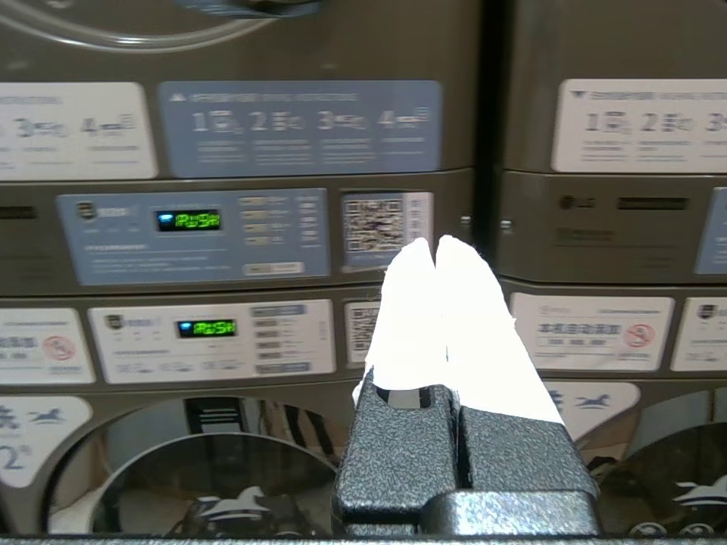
[request] Which is closer: the surface at (534, 154), the surface at (239, 369)?
[reply] surface at (534, 154)
[request] Can you tell me which is farther away, the surface at (83, 377) or the surface at (199, 194)?
[reply] surface at (83, 377)
[request] the depth at the surface at (57, 83) (centimeters)? Roughly is fine.
[reply] 49
[request] what depth is the surface at (549, 52) at
In centimeters, please. Roughly is fine.
[reply] 48
